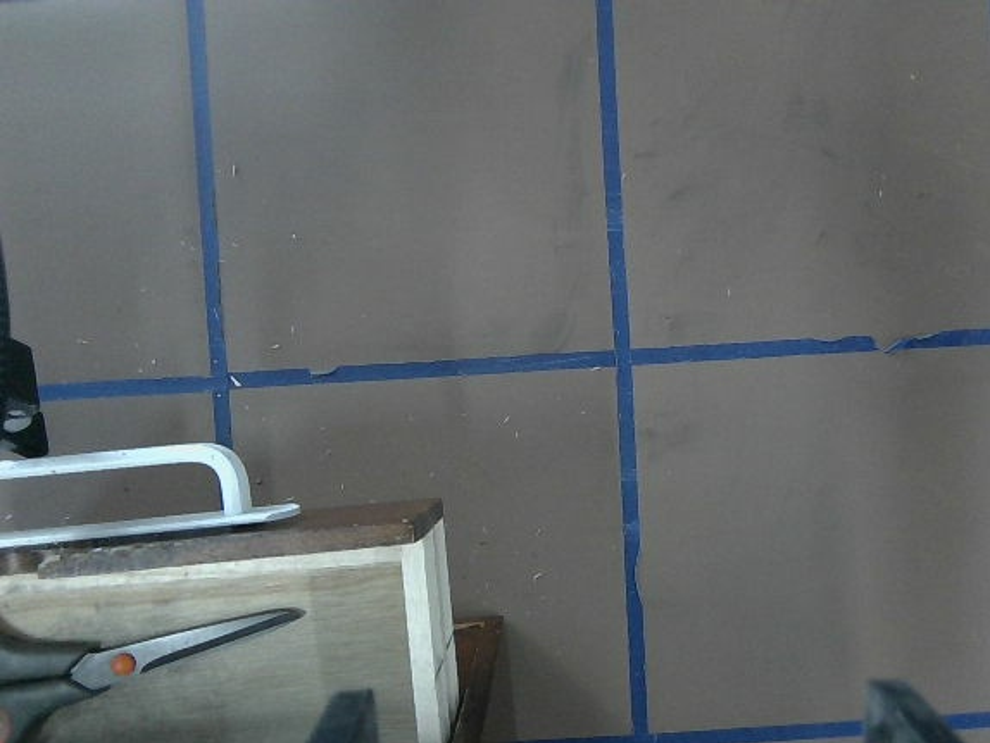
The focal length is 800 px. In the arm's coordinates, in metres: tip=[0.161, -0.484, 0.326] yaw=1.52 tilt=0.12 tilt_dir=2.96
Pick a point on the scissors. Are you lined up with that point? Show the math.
Scissors: at (47, 676)
Spot straight below the gripper: (572, 517)
Gap right in the image ≈ -0.225 m
Gap up in the image ≈ -0.044 m
Image right, in the arm's axes = (cos(yaw), sin(yaw)) = (cos(1.52), sin(1.52)) = (0.051, 0.999)
Image up, in the arm's axes = (-sin(yaw), cos(yaw)) = (-0.999, 0.051)
Move = gap right * image right + gap up * image up = -0.225 * (0.051, 0.999) + (-0.044) * (-0.999, 0.051) = (0.032, -0.227) m
Target = tip + move = (0.161, -0.484) + (0.032, -0.227) = (0.193, -0.711) m
Distance to move = sqrt(0.032^2 + (-0.227)^2) = 0.229 m
Lined up (within 0.02 m)? 0.229 >= 0.02, so no
